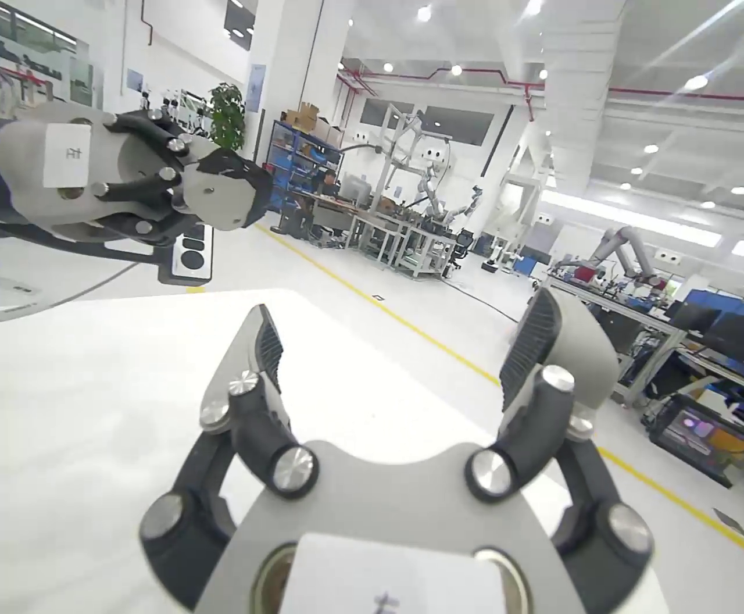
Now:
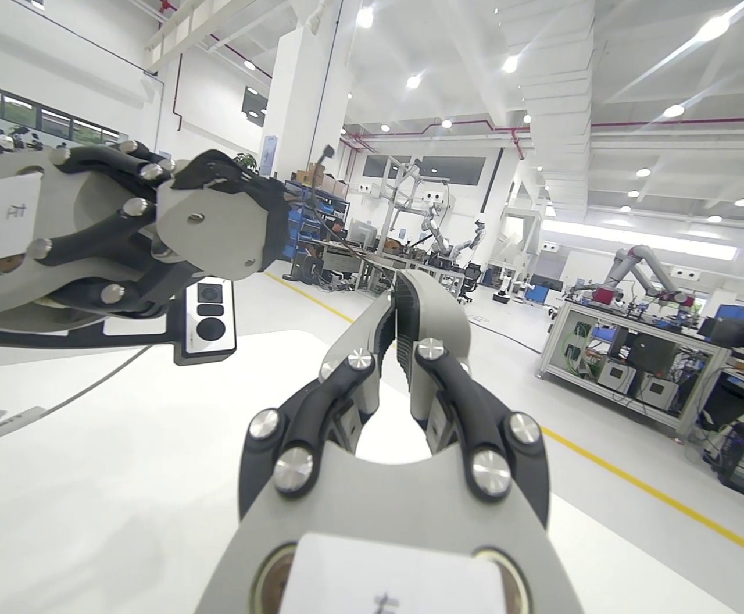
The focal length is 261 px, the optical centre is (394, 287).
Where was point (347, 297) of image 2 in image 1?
[337, 255]
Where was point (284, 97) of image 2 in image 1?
[274, 20]
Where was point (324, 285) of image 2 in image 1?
[313, 240]
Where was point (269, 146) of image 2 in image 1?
[256, 77]
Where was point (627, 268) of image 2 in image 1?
[612, 248]
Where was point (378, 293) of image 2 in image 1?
[369, 253]
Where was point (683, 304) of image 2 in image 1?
[656, 288]
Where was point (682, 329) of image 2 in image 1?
[651, 309]
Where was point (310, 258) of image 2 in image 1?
[300, 211]
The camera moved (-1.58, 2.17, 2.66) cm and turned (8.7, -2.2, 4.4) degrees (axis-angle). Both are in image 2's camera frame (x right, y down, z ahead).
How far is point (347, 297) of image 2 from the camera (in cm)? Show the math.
Same point in image 1: (337, 255)
Lens distortion: small
Without the rotation = (337, 255) rotated by (-8.7, 2.2, -4.4) degrees = (347, 299)
Parallax in y = 299 − 297 = 2 px, too small to triangulate
Depth by eye ≈ 395.4 cm
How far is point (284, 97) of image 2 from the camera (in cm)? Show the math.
Same point in image 1: (274, 20)
Lens distortion: small
Without the rotation = (274, 20) rotated by (-8.7, 2.2, -4.4) degrees = (284, 102)
Parallax in y = 102 − 97 = 5 px, too small to triangulate
Depth by eye ≈ 509.0 cm
